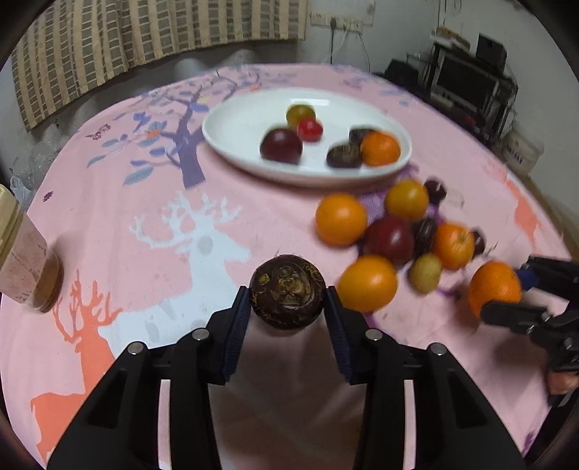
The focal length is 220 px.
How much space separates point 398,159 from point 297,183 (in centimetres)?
11.7

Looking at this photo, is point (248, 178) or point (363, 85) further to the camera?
point (363, 85)

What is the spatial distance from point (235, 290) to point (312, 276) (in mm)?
59

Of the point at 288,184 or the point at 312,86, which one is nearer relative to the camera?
the point at 288,184

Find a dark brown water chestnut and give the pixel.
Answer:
[288, 292]

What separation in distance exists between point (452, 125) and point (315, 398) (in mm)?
561

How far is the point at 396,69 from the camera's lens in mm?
867

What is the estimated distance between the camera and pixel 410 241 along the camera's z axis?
138 mm

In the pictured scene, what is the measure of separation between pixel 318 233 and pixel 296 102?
0.867ft

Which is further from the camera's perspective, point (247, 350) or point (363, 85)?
point (363, 85)

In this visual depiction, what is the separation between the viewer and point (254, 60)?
82.1cm

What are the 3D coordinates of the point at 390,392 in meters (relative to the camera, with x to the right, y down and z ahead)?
(0.031, 0.046, 0.049)

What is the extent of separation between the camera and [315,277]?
11.6 centimetres

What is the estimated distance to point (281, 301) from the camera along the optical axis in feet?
0.35

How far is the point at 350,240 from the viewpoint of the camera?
156mm

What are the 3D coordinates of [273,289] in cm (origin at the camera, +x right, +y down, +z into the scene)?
(-0.7, 2.6, 10.9)

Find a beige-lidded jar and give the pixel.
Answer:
(25, 260)

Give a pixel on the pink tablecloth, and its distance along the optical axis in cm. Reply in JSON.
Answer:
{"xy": [145, 275], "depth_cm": 14.6}

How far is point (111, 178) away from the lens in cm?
21.4

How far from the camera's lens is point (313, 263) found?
0.526 feet
